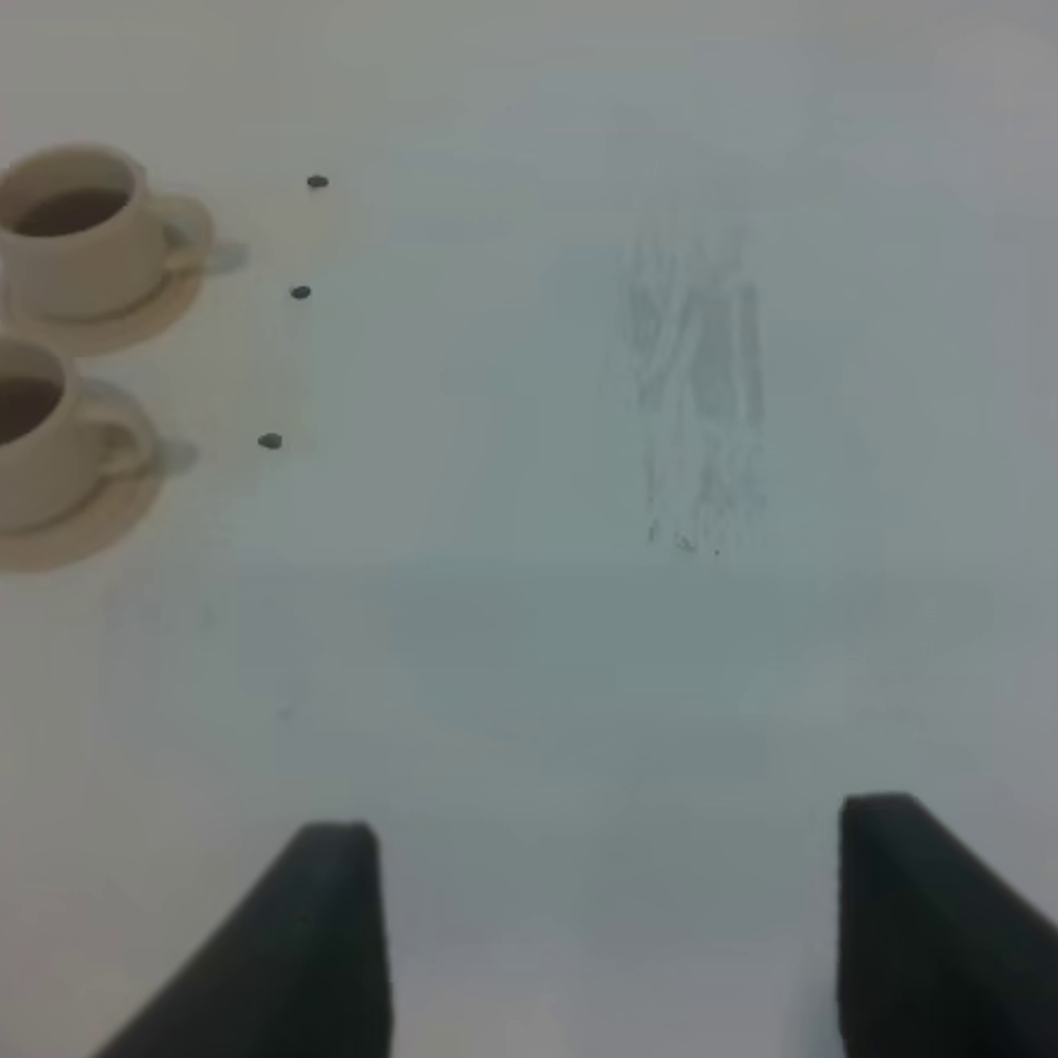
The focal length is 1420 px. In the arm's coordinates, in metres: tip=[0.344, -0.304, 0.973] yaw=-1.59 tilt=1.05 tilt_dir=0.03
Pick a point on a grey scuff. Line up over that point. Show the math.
Grey scuff: pixel (704, 403)
Spot straight below the gripper: below the image
Error right in the image ~ 0.033 m
Error up in the image ~ 0.278 m
Image right, in the arm's axes = (cos(yaw), sin(yaw)) = (cos(-1.59), sin(-1.59)) = (-0.019, -1.000)
Image up, in the arm's axes = (-sin(yaw), cos(yaw)) = (1.000, -0.019)
Move = error right * image right + error up * image up = 0.033 * (-0.019, -1.000) + 0.278 * (1.000, -0.019) = (0.277, -0.038) m
New position = tip + move = (0.344, -0.304) + (0.277, -0.038) = (0.621, -0.342) m
Length of the move = sqrt(0.277**2 + (-0.038)**2) = 0.280 m
Lined up before the move (within 0.02 m)? 0.280 >= 0.02, so no
